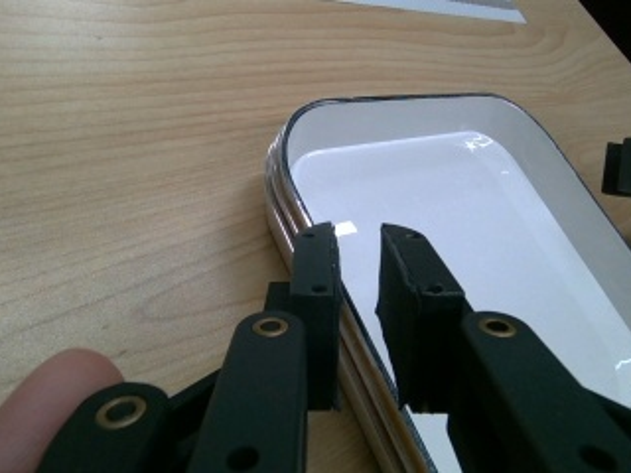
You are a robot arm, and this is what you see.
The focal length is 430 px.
Which lies at a shorter distance from the camera: point (365, 288) or point (383, 81)?
point (365, 288)
Could you estimate how far point (241, 308) is from the camera? [centimeters]
13.0cm
Tell me if point (221, 241) is beyond 8cm from the camera. (yes/no)
yes
Give me the depth of point (182, 320). [centimeters]
12.0cm
